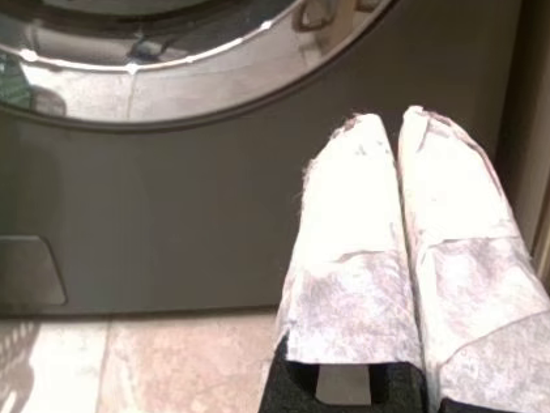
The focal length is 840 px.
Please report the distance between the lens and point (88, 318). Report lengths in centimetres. 97.5
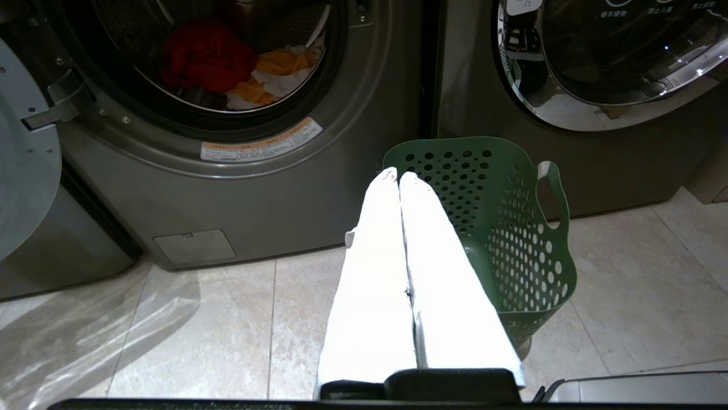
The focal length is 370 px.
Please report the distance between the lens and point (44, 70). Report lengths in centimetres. 55.2
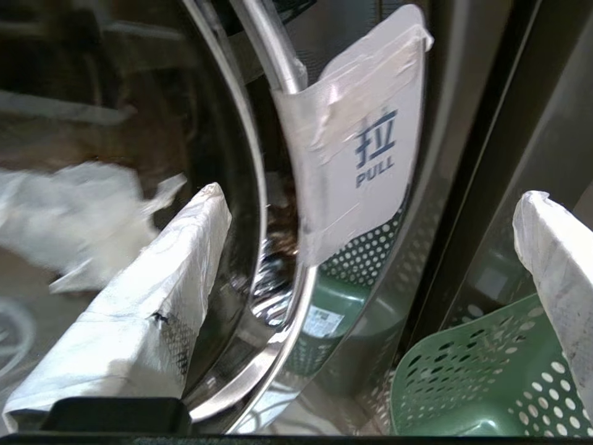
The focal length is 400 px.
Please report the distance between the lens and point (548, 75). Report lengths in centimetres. 22.2
